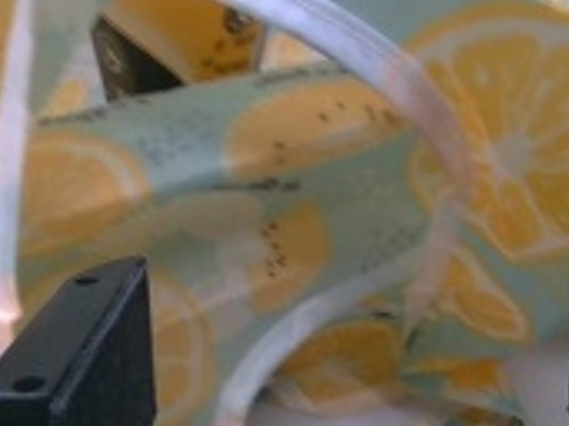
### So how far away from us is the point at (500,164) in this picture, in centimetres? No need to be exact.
13 cm.

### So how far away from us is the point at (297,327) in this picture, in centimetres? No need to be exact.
17 cm.

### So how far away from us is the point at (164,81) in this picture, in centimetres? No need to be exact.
23 cm.

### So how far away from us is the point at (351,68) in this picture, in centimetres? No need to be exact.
11 cm.

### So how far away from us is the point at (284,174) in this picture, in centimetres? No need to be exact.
15 cm.

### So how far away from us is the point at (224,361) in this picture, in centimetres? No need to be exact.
17 cm.

